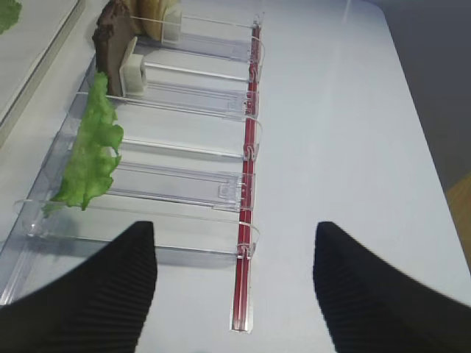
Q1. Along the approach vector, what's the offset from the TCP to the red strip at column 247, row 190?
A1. about 7.9 inches

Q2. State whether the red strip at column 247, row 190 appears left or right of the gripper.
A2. right

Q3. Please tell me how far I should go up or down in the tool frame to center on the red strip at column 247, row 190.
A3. 3.1 inches down

